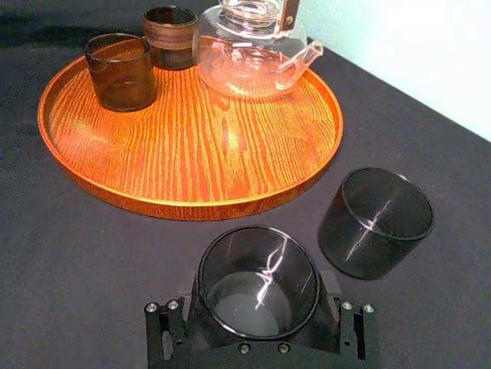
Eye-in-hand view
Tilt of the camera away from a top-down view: 43°
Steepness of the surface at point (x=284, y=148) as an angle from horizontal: 0°
